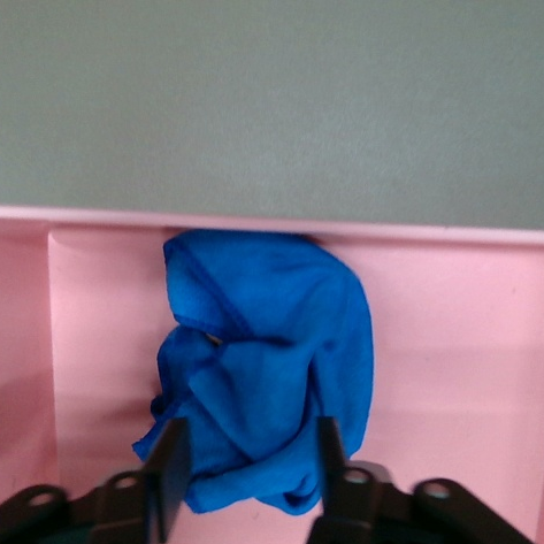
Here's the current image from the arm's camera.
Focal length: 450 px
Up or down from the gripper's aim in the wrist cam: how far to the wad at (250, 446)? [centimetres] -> Down: 3.0 centimeters.
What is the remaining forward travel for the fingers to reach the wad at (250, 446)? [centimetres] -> 5.2 centimeters.
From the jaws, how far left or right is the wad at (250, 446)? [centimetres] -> Left: 0.4 centimeters.
